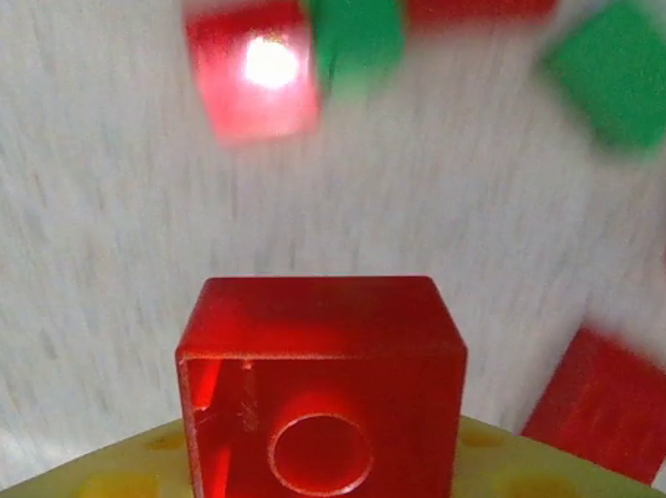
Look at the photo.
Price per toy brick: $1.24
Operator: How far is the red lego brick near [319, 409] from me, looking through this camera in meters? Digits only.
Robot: 0.062
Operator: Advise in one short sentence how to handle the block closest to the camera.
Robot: Keep a gentle, steady grip on its sides so the hollow plastic doesn't slip or get squashed.
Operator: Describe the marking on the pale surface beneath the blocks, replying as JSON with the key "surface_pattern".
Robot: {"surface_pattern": "fine grey streaks"}
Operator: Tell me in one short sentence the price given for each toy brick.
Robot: Each toy brick is priced at $1.24.
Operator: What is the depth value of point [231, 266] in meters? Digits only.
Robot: 0.178
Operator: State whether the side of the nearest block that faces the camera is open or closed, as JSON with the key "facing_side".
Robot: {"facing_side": "open"}
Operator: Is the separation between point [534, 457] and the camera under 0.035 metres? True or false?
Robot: false
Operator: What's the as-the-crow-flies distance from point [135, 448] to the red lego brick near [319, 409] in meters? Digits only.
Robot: 0.031
